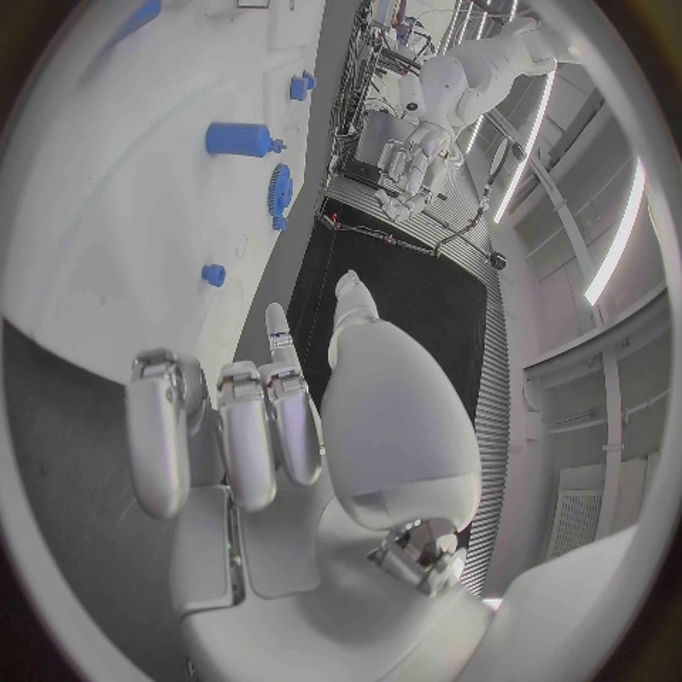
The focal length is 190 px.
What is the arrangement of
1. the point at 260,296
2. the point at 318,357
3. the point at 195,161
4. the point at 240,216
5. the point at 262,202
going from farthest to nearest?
the point at 318,357
the point at 260,296
the point at 262,202
the point at 240,216
the point at 195,161

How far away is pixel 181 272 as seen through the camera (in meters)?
0.093

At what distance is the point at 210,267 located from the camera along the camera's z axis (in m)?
0.114

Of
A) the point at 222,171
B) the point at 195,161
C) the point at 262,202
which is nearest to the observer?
the point at 195,161

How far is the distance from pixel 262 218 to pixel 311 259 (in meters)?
0.796

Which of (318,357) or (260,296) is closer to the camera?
(260,296)

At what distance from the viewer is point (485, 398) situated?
1132 mm

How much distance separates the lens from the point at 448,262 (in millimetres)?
1166

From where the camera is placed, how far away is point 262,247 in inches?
9.91

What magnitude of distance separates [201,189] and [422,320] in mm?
1139

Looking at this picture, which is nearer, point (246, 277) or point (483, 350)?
point (246, 277)

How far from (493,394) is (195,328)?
5.650 feet

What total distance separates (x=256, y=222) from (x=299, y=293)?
0.746 meters

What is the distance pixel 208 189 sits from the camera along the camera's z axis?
9.4 centimetres

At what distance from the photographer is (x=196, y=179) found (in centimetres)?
8.0

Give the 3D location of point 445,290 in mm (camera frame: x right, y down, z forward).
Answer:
(725, -267, 1123)

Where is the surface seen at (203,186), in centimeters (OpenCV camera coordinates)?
(-8.3, -7.8, 8.9)

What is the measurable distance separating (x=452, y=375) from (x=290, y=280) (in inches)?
40.68

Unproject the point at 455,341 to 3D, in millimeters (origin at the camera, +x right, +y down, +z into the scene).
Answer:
(769, 3, 1087)

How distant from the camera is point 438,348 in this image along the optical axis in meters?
1.052

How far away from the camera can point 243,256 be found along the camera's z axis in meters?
0.202

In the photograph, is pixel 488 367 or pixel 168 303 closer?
pixel 168 303

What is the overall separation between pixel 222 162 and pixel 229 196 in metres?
0.028
